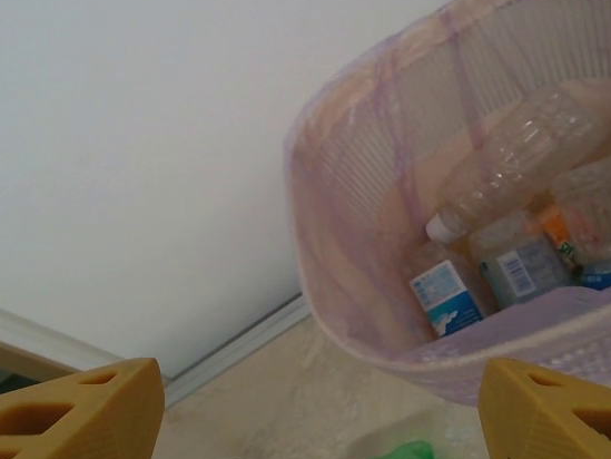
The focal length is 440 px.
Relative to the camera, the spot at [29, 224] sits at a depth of 567 millimetres.
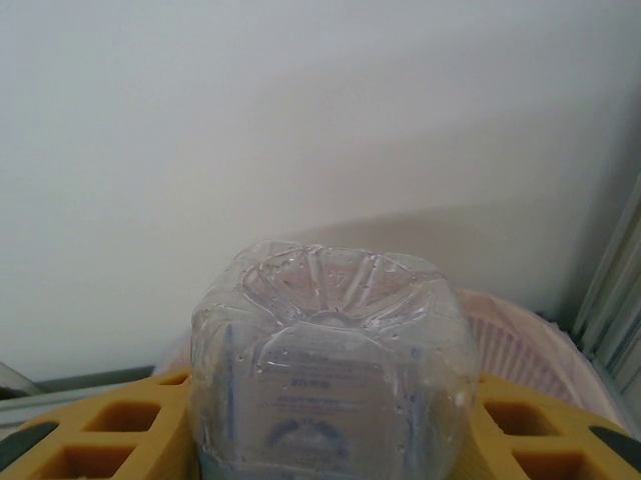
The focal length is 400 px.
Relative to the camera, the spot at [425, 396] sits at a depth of 77 millimetres.
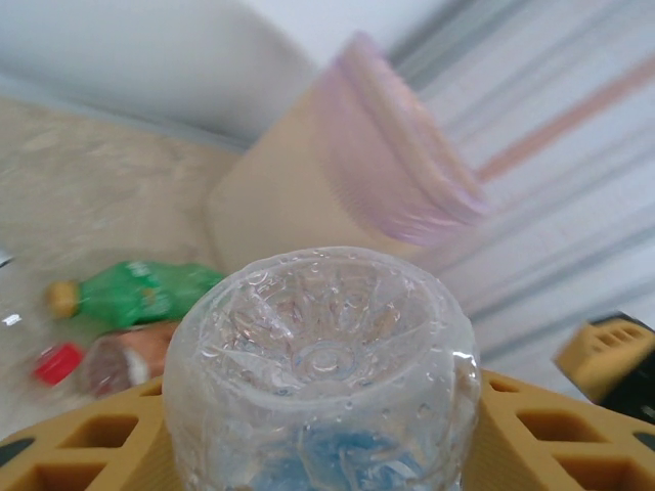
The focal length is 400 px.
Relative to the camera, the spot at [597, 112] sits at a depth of 659 millimetres.
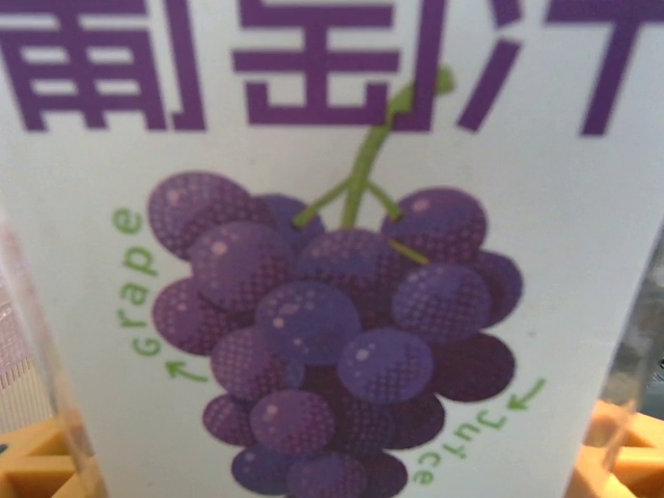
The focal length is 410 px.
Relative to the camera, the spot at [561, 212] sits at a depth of 37 millimetres.
